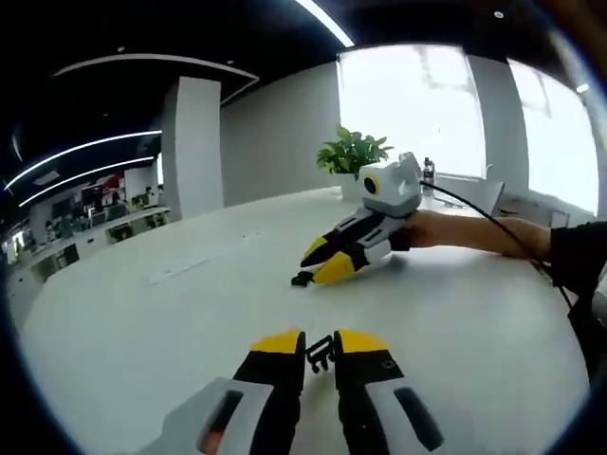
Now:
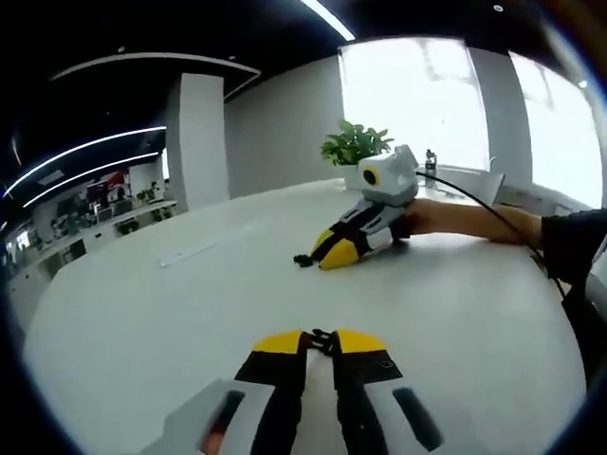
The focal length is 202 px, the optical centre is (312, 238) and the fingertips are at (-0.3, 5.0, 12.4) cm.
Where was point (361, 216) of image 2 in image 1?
[359, 226]
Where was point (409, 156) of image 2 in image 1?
[413, 165]
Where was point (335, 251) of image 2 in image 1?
[330, 265]
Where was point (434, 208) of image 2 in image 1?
[436, 220]
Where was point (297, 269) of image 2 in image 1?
[292, 285]
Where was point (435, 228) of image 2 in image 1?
[437, 241]
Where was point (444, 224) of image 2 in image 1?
[446, 236]
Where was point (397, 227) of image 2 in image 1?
[397, 240]
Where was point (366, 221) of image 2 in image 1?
[364, 232]
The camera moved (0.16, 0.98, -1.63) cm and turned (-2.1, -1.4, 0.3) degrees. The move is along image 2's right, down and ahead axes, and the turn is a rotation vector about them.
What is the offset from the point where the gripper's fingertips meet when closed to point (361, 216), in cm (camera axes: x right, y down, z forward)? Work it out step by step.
Match in image 1: (359, 226)
Lens distortion: small
With the camera's turn undone = (359, 226) rotated by (2.1, 1.4, -0.3) degrees = (364, 218)
Shift in x = 364 - 361 = 3 px, too small to triangulate
Depth by eye ≈ 29.2 cm
Right of the camera = (x - centre x) × depth / focal length = (361 - 312) × 29.2 / 202 = 7.1 cm
Down from the camera = (y - centre y) × depth / focal length = (216 - 238) × 29.2 / 202 = -3.2 cm
Offset = (right, down, depth) - fingertips = (7.1, -3.2, 29.2) - (-0.3, 5.0, 12.4) = (7.4, -8.2, 16.8) cm
Would closing now pinch that exact spot? no
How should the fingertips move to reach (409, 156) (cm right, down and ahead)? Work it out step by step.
Match in image 1: (413, 165)
Lens distortion: too large to triangulate
Depth by eye ≈ 22.8 cm
Right of the camera ≈ 12.7 cm
Down from the camera ≈ -10.7 cm
Offset = (right, down, depth) - fingertips = (12.7, -10.7, 22.8) - (-0.3, 5.0, 12.4) = (13.0, -15.7, 10.4) cm
Would closing now pinch that exact spot? no
